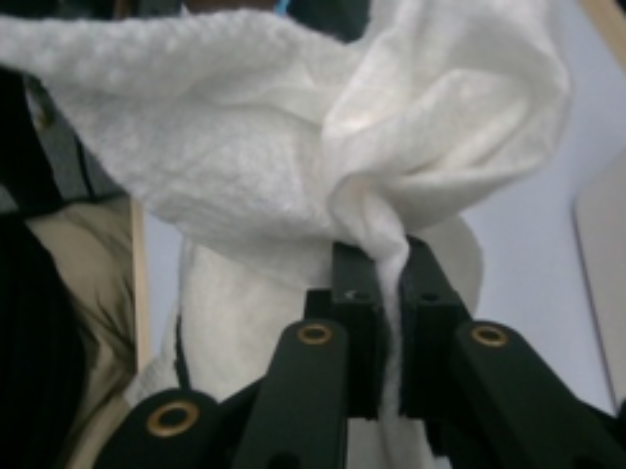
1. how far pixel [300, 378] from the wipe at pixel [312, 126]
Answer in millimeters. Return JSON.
{"result_mm": 59}
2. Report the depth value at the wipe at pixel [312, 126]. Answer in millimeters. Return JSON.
{"result_mm": 98}
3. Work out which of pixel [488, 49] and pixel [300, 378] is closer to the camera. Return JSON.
{"result": "pixel [300, 378]"}
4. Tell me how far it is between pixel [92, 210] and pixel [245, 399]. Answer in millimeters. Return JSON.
{"result_mm": 472}
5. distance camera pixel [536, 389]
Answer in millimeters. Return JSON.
{"result_mm": 55}
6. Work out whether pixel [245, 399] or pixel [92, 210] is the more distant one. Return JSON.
{"result": "pixel [92, 210]"}
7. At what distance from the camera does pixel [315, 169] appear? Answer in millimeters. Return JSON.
{"result_mm": 95}
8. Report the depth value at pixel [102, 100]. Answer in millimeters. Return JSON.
{"result_mm": 84}
